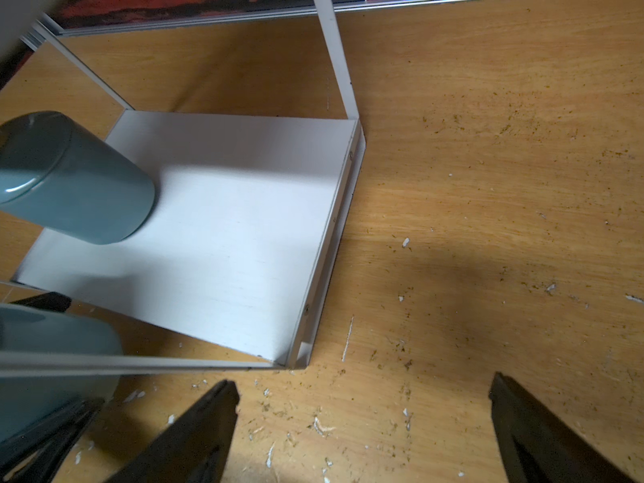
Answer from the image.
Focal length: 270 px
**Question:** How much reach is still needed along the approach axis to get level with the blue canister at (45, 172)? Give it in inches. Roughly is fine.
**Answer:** 4 in forward.

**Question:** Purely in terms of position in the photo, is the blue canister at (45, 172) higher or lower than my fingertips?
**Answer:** In the photo, the blue canister at (45, 172) appears higher than the fingertips.

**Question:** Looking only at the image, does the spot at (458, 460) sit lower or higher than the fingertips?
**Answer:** In the image, the spot at (458, 460) appears lower than the fingertips.

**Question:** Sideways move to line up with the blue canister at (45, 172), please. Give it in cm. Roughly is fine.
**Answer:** Looks like 21 cm left.

